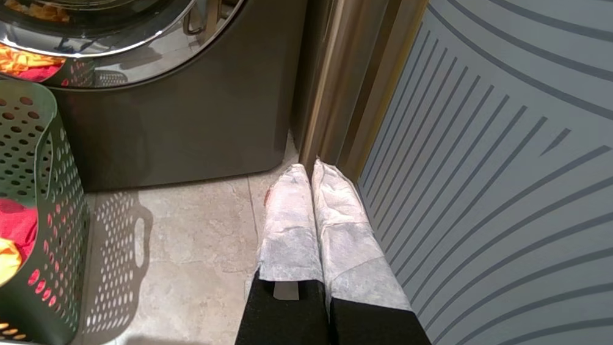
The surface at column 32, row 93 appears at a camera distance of 59.9 cm.
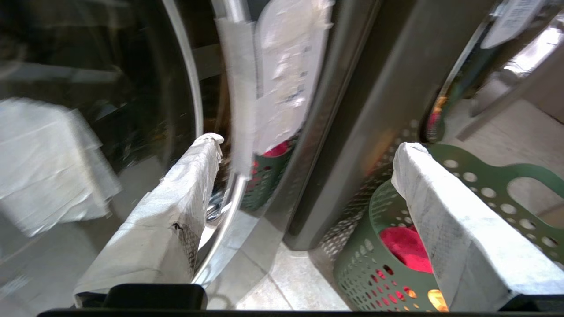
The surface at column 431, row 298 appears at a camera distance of 34.8 cm.
